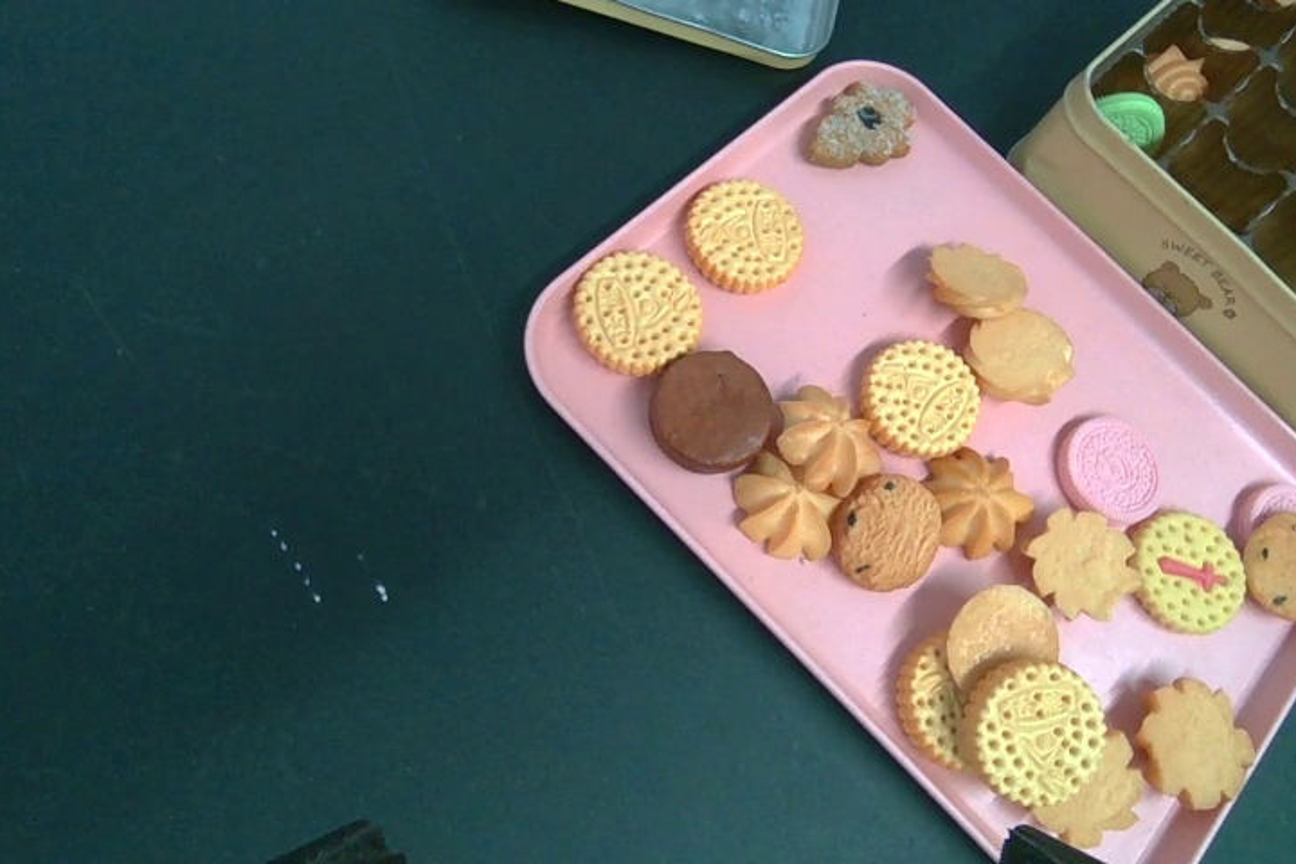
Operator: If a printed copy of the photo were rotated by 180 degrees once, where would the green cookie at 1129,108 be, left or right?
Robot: Left.
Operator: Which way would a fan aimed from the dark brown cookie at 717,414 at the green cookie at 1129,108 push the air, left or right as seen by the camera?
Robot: Right.
